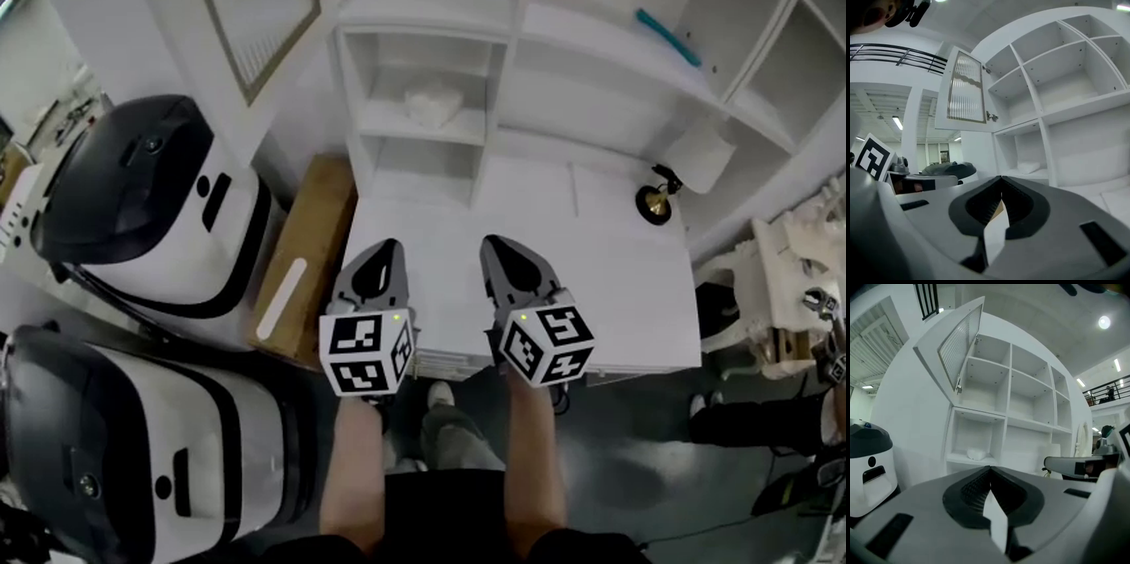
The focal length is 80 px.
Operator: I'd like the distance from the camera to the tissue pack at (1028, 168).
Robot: 0.362 m.
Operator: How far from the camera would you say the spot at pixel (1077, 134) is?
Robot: 0.331 m.
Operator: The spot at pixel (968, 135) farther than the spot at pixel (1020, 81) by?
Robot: 0.863 m.
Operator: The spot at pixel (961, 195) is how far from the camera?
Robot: 0.064 m.
